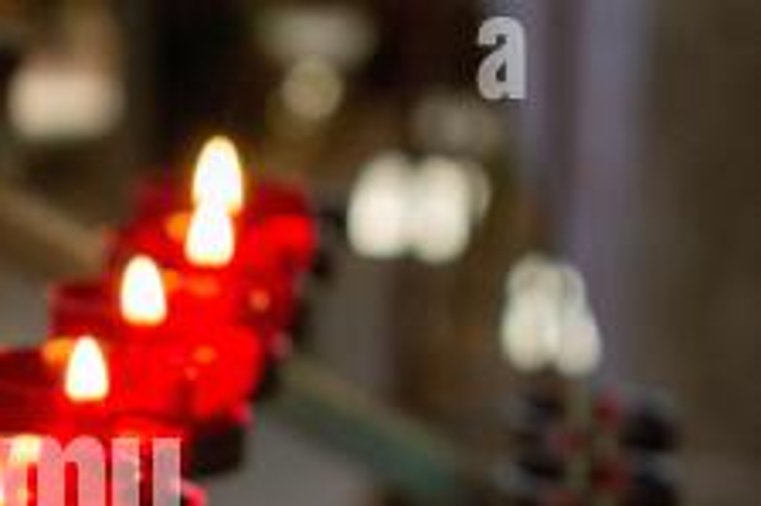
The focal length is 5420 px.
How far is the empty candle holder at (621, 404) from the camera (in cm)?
183.9
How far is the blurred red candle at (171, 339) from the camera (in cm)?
132.6
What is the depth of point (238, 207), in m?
1.545
